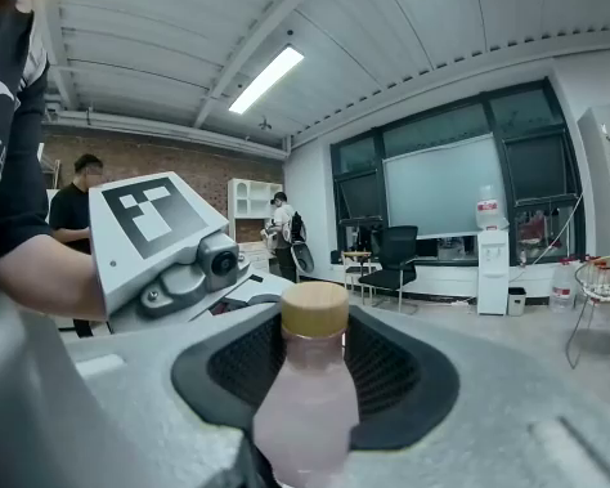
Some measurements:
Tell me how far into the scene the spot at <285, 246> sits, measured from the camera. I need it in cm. roughly 288.9 cm
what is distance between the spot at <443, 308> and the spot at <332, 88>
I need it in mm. roughly 3012 mm
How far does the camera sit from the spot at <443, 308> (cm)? roughly 184.2 cm
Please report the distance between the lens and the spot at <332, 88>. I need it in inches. roughly 79.2 in
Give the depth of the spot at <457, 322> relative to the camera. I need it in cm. roughly 152.2 cm
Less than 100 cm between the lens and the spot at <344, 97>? no
